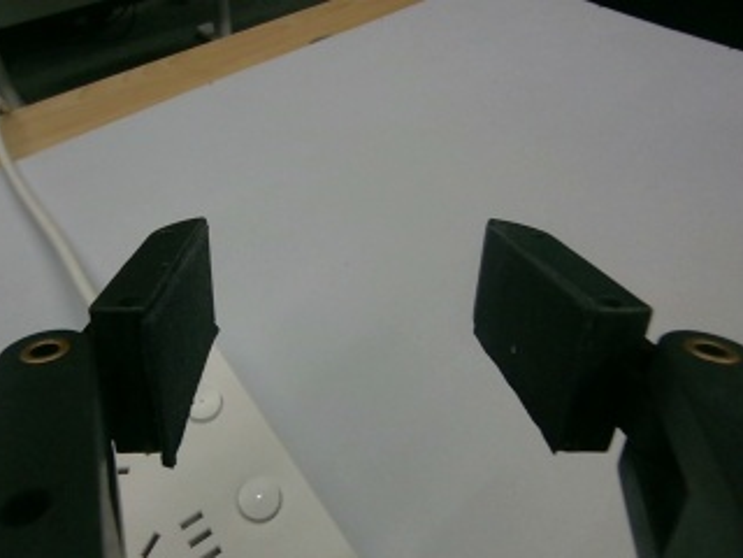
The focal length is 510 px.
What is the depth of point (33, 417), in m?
0.061
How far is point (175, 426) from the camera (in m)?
0.084
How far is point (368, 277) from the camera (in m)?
0.278
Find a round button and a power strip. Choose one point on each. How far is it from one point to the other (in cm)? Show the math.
Round button: pixel (261, 496), depth: about 16.8 cm
Power strip: pixel (226, 505), depth: about 16.8 cm
Difference in the image plane: about 1.2 cm
Depth difference = 16.8 - 16.8 = 0.0 cm
Distance = sqrt(difference in the image plane^2 + depth difference^2) = sqrt(1.2^2 + 0.0^2) = 1.2 cm
